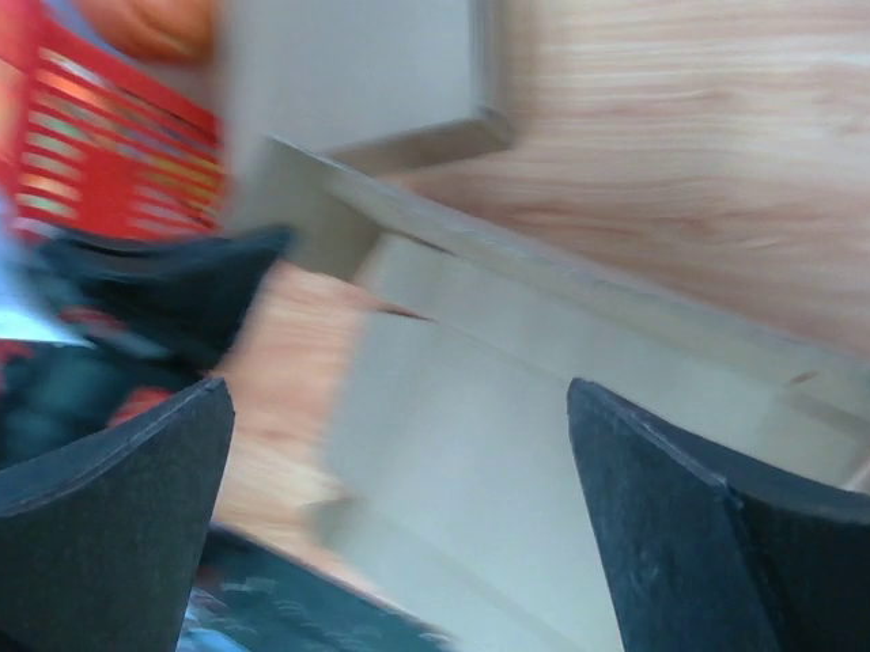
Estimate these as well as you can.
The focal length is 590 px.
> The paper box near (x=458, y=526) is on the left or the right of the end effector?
right
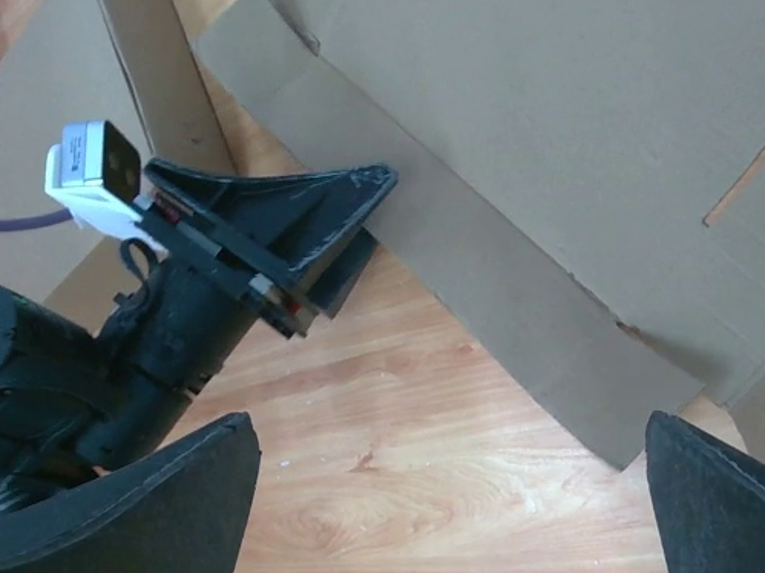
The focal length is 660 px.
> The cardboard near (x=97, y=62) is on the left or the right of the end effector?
left
